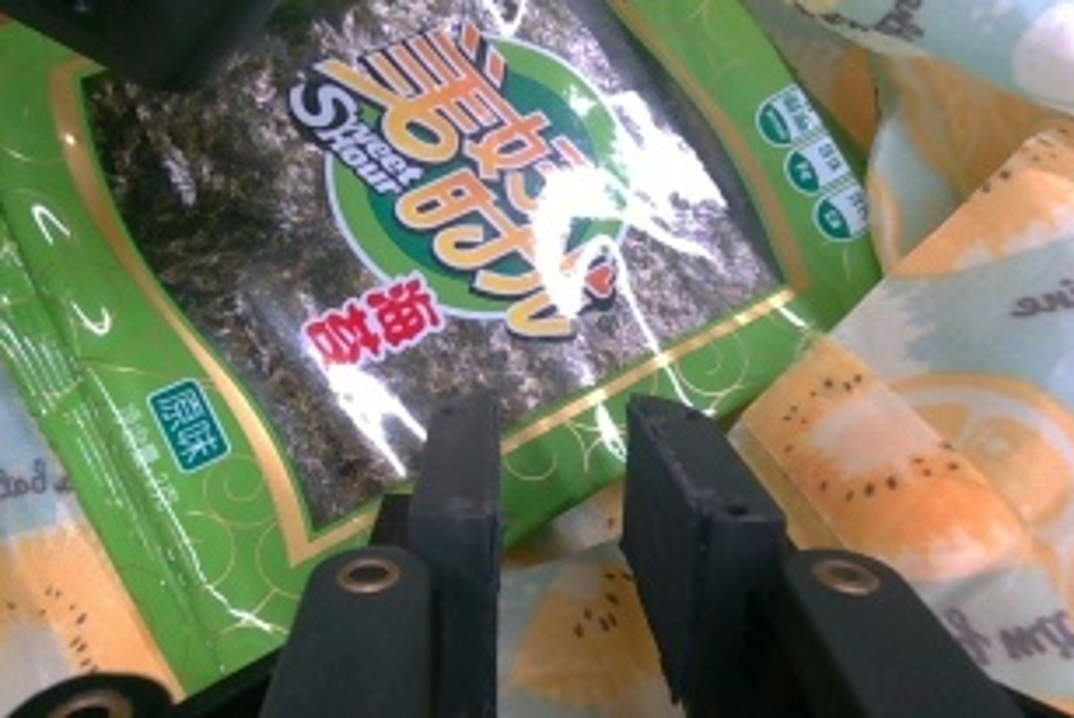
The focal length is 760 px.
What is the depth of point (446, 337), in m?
0.117
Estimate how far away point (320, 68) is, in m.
0.129
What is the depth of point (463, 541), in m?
0.070
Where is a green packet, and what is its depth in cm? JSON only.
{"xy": [502, 190], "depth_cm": 12.6}
